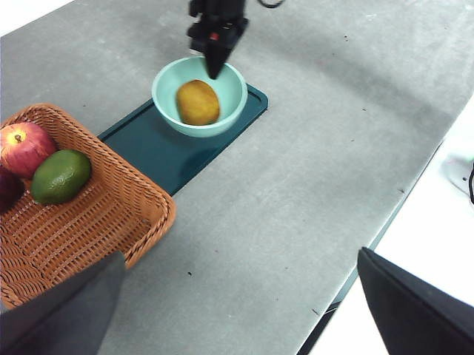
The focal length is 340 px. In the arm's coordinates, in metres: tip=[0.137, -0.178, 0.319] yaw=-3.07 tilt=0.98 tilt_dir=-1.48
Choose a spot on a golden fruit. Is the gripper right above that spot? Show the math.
Golden fruit: at (198, 101)
Where the gripper would land: below the image
Error right in the image ≈ -0.073 m
Error up in the image ≈ 0.335 m
Image right, in the arm's axes = (cos(yaw), sin(yaw)) = (cos(-3.07), sin(-3.07)) = (-0.997, -0.072)
Image up, in the arm's axes = (-sin(yaw), cos(yaw)) = (0.072, -0.997)
Move = error right × image right + error up × image up = -0.073 × (-0.997, -0.072) + 0.335 × (0.072, -0.997) = (0.097, -0.329) m
Target = tip + move = (0.137, -0.178) + (0.097, -0.329) = (0.234, -0.507) m
Length of the move = √(0.097² + (-0.329)²) = 0.343 m
Lined up (within 0.02 m)? 0.343 ≥ 0.02, so no
